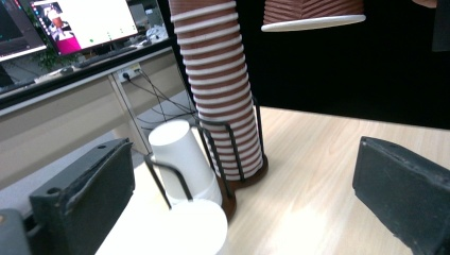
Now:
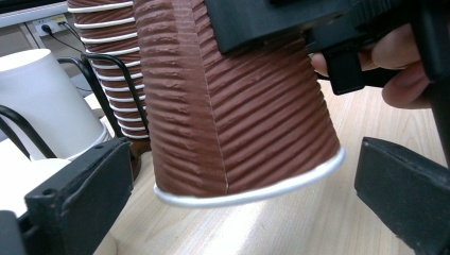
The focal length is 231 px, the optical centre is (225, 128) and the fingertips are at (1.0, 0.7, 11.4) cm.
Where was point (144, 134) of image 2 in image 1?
[238, 174]
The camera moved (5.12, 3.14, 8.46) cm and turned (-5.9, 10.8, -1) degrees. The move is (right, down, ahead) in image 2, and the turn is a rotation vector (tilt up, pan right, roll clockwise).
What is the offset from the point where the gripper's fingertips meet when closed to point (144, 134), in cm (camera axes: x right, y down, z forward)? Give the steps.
Match in image 1: (238, 174)
Lens distortion: small
Without the rotation = (238, 174) rotated by (5.9, -10.8, 1) degrees = (194, 150)
Disparity in x = 194 - 144 = 50 px
Pixels from centre = 194 - 225 = -31 px
Depth = (focal length · move right - pixels from centre · move ahead) / disparity = (231 · 5.12 - (-31) · 8.46) / 50 = (1182.72 - (-262.26)) / 50 = 1444.98 / 50 = 28.9 cm
Right of the camera = (x - centre x) · depth / focal length = (144 - 225) · 28.9 / 231 = -10.1 cm
Down from the camera = (y - centre y) · depth / focal length = (134 - 128) · 28.9 / 231 = 0.8 cm
Offset = (right, down, depth) - fingertips = (-10.1, 0.8, 28.9) - (1.0, 0.7, 11.4) = (-11.1, 0.1, 17.5) cm
Is that point where the fingertips would close? no
